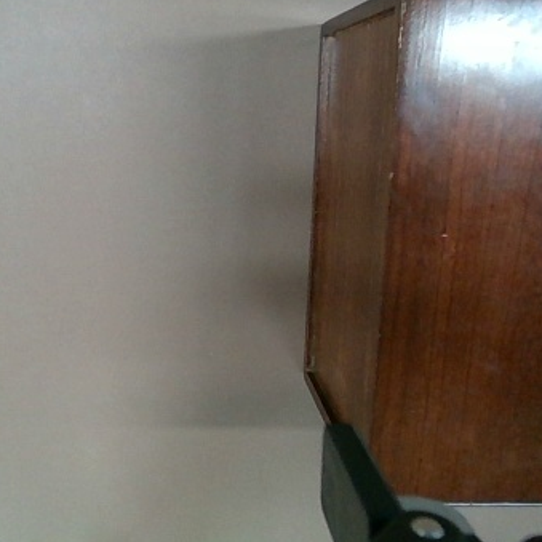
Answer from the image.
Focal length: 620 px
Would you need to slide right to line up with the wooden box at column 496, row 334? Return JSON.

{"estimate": true}

